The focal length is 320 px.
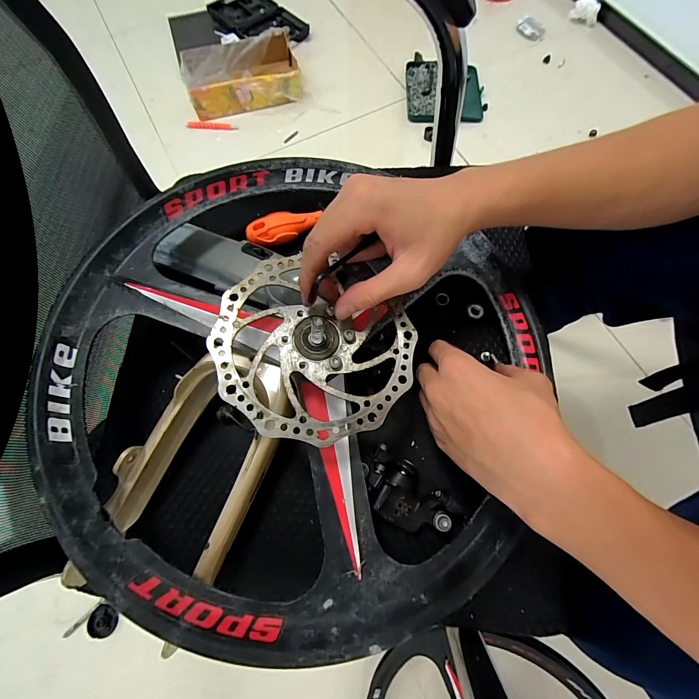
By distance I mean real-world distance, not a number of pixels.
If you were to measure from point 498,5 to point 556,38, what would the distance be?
0.271 metres

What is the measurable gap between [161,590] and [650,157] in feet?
1.465

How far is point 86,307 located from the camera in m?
0.265

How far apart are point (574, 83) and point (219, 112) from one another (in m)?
1.179

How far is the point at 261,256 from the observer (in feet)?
1.061

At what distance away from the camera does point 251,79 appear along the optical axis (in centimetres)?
94.4

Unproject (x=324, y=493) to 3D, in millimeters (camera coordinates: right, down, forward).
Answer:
(-19, 109, 243)

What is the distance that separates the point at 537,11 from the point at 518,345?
5.268 feet

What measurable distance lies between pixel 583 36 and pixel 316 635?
1812 millimetres

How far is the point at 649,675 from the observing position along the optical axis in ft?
0.733

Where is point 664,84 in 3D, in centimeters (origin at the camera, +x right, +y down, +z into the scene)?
(102.5, -86.0, 104.1)

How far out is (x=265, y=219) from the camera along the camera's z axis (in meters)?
0.343

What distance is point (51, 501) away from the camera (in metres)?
0.210

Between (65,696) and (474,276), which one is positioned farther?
(65,696)

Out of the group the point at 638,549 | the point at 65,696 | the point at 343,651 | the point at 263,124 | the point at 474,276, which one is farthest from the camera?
the point at 263,124

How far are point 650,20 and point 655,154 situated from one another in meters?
1.424

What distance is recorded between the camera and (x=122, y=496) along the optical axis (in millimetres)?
251

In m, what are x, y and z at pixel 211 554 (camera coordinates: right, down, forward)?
(-0.103, 0.154, 0.240)

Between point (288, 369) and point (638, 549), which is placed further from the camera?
point (288, 369)

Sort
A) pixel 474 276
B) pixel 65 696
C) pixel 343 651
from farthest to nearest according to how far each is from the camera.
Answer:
pixel 65 696
pixel 474 276
pixel 343 651

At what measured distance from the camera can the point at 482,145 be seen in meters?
1.034

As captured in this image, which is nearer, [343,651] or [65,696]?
[343,651]

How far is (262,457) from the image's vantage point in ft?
0.831
